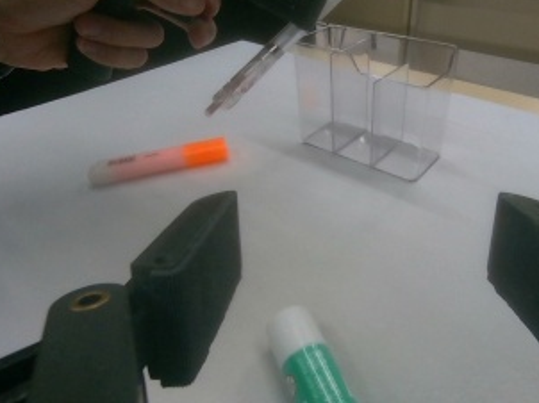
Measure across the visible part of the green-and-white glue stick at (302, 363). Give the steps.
Actual span ~ 2.4 cm
Opposite edges: (282, 374), (328, 351)
Span in pixels = sqrt((328 - 282)**2 + (374 - 351)**2) = 51 px
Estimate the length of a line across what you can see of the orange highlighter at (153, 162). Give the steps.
Actual span ~ 11.8 cm
Opposite edges: (90, 175), (227, 148)
Span in pixels = sqrt((227 - 90)**2 + (175 - 148)**2) = 140 px
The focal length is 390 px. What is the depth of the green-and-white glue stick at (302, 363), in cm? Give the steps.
Depth = focal length * actual span / span in pixels = 390 * 2.4 / 51 = 18.4 cm
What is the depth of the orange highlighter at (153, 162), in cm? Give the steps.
Depth = focal length * actual span / span in pixels = 390 * 11.8 / 140 = 32.9 cm
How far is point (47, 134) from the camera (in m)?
0.41
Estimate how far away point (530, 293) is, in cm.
8.2
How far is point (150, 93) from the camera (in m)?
0.50
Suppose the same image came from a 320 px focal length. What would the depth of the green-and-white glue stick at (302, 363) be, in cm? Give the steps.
Depth = focal length * actual span / span in pixels = 320 * 2.4 / 51 = 15.1 cm
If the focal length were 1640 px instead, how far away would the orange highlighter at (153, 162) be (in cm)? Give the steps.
Depth = focal length * actual span / span in pixels = 1640 * 11.8 / 140 = 138.2 cm
